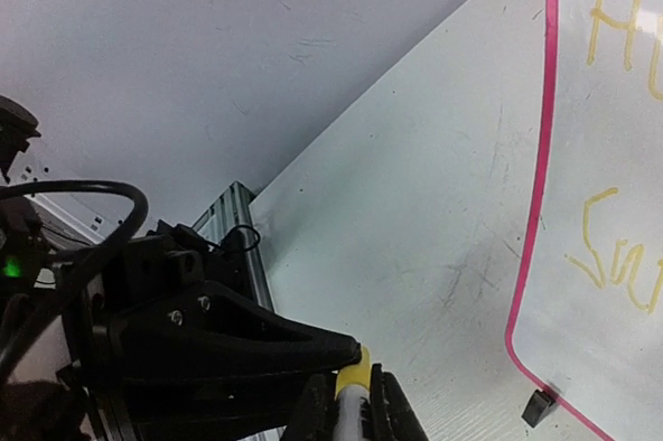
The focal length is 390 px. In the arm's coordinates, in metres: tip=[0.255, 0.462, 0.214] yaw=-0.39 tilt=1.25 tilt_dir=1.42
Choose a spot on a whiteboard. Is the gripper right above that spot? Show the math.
Whiteboard: at (605, 364)
Going straight down, the gripper lands at: (358, 388)
Error right in the picture ≈ 0.063 m
Error up in the picture ≈ 0.014 m
Picture right, in the arm's axes = (cos(yaw), sin(yaw)) = (cos(-0.39), sin(-0.39)) = (0.925, -0.380)
Picture up, in the arm's axes = (-sin(yaw), cos(yaw)) = (0.380, 0.925)
Move = error right · picture right + error up · picture up = 0.063 · (0.925, -0.380) + 0.014 · (0.380, 0.925) = (0.064, -0.011) m
New position = tip + move = (0.255, 0.462) + (0.064, -0.011) = (0.319, 0.451) m
Length of the move = √(0.064² + (-0.011)²) = 0.065 m
Lined up (within 0.02 m)? 0.065 ≥ 0.02, so no
